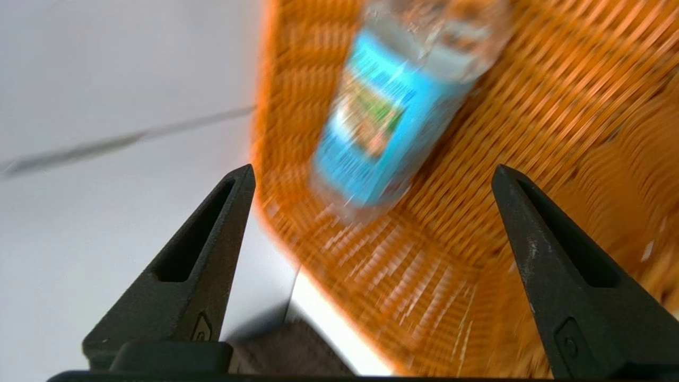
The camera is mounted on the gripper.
Roughly how far is point column 286, row 147 from point column 444, row 295 in the actual scene?
A: 0.081 m B: 0.026 m C: 0.046 m D: 0.142 m
D
How far does the blue label at column 392, row 121 lie from the point of view of this shot?
A: 0.168 m B: 0.242 m
A
From where this photo was taken, how far away is point column 38, row 260?
A: 0.355 m B: 1.279 m C: 0.673 m D: 0.187 m
D
Compare point column 444, row 295 with point column 544, row 128: which one is closer to the camera?
A: point column 544, row 128 B: point column 444, row 295
A
Please compute the straight-line distance between point column 544, row 128 and the blue label at column 392, row 121.
A: 0.080 m B: 0.128 m C: 0.206 m D: 0.332 m
A
At what distance from the camera does point column 653, row 86 appear?
A: 0.065 m B: 0.014 m C: 0.030 m D: 0.142 m
D
Say whether point column 498, row 250 is located less than 0.4 m from the camera that shot this.
A: Yes B: No
A
What's the depth of point column 286, row 147 in this frame?
A: 0.116 m B: 0.463 m C: 0.232 m
C
